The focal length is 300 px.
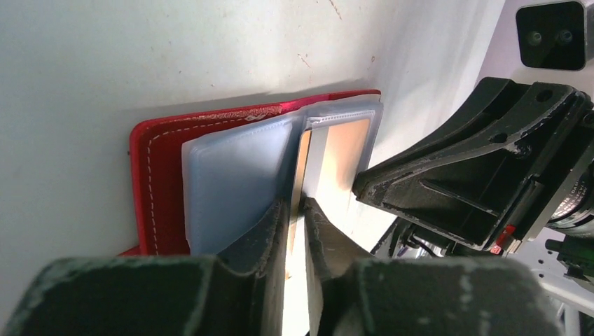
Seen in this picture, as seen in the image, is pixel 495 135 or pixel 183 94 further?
pixel 495 135

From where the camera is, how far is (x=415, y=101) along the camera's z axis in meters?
0.291

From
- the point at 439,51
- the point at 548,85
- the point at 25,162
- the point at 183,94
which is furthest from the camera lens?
the point at 439,51

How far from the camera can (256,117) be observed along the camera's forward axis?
0.376 feet

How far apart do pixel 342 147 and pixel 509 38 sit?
637mm

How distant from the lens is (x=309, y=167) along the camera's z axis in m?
0.147

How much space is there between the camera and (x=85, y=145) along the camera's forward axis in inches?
2.85

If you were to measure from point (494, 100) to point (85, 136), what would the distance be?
0.212m

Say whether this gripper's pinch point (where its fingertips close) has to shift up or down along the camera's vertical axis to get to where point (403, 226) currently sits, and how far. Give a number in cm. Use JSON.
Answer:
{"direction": "down", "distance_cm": 7.1}

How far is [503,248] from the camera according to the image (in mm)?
178

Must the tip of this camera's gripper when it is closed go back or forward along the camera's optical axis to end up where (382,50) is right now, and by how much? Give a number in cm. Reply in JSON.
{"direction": "forward", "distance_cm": 4.0}

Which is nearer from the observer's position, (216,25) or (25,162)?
(25,162)

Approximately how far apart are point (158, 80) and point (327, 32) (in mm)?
83

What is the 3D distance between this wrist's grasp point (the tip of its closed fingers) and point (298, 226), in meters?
0.014

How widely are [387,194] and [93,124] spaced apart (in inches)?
5.55

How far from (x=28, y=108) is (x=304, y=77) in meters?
0.097

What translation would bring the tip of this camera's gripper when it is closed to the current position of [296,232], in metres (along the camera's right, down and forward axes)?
(0.001, 0.015, 0.008)

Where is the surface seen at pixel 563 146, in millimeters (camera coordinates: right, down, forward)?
(149, -13, 168)

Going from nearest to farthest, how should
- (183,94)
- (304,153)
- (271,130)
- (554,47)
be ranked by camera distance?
(183,94) → (271,130) → (304,153) → (554,47)

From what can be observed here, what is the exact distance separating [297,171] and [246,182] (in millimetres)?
30

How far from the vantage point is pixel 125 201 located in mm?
86

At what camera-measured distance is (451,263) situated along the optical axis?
1.32 inches

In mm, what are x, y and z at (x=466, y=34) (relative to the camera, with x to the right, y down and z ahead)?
(209, -168, 371)

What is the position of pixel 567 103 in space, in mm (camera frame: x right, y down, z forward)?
(142, -35, 157)

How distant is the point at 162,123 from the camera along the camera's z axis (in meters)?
0.084

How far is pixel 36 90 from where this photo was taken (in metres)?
0.061

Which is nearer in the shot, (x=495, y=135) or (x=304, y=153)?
(x=304, y=153)
